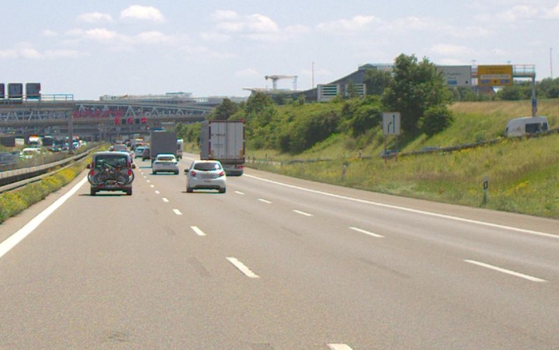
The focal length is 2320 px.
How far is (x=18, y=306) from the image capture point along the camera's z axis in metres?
23.6

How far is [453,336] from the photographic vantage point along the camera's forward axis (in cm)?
2004

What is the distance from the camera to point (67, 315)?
22.5 meters

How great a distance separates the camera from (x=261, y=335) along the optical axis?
19.9 m

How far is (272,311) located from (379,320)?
1.50 metres

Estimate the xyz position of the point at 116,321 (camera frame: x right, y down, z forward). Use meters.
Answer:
(-1.52, 1.36, 21.61)

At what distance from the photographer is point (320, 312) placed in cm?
2338

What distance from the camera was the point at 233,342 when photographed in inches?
762

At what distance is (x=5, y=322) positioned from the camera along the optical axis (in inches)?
841

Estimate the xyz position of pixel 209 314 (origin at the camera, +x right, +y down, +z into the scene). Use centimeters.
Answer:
(-69, 136, 2281)

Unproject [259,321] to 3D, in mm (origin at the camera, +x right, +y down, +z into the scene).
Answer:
(-191, 1362, 21764)

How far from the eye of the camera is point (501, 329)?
68.6 ft

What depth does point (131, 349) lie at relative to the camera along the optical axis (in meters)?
18.5
